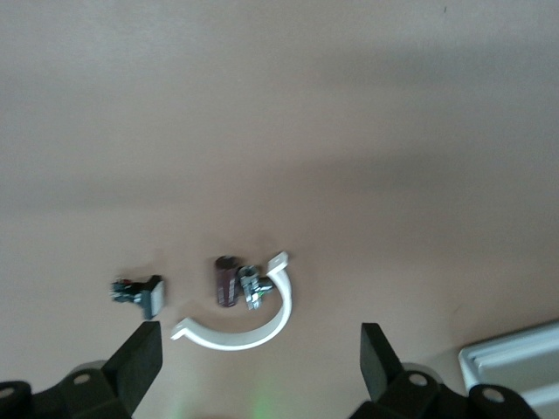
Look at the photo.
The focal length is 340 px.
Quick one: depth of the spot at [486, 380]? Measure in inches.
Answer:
18.5
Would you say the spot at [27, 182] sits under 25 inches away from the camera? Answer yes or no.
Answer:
Yes
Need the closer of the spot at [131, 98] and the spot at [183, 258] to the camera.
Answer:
spot at [131, 98]
